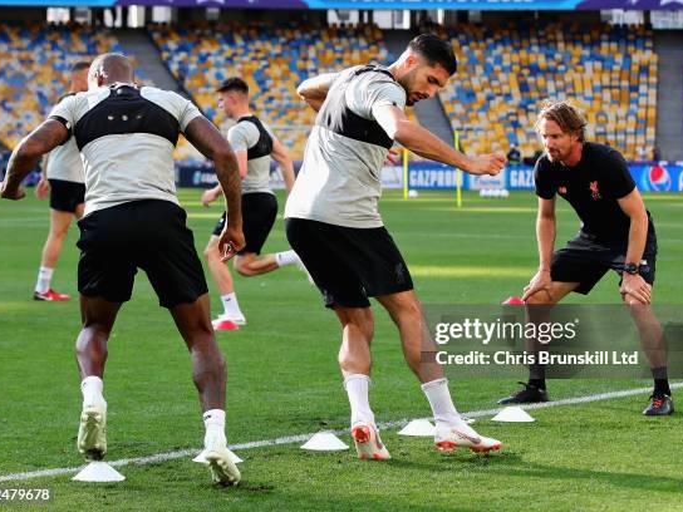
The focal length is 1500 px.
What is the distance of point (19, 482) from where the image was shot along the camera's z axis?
6.86 metres

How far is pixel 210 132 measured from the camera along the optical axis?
7176 mm

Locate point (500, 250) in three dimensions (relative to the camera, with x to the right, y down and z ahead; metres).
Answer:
(2.42, -0.09, 22.91)

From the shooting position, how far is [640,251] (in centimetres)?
880

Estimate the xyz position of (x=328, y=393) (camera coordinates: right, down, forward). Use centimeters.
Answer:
(-9, 89, 970)

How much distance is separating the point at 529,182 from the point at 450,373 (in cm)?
4049

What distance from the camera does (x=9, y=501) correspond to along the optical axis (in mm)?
6439

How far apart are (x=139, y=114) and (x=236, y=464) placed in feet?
5.72

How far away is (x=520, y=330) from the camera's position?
10609 millimetres

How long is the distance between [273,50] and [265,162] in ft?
158

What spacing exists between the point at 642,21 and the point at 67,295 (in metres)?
48.2

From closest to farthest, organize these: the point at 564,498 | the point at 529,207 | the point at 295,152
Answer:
the point at 564,498, the point at 529,207, the point at 295,152

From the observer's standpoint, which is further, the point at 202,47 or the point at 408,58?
the point at 202,47

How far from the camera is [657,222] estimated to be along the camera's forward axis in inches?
1160

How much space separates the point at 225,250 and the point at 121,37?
5444 cm

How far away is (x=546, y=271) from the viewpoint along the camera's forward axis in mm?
9226

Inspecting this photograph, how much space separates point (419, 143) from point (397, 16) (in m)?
56.5

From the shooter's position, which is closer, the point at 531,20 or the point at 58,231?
the point at 58,231

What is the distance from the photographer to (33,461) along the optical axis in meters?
7.43

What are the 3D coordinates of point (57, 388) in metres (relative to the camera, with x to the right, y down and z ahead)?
(-1.89, 0.88, 10.01)

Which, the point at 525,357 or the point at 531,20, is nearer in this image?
the point at 525,357

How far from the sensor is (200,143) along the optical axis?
7.20m

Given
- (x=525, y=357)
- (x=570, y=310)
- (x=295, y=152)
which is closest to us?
(x=525, y=357)
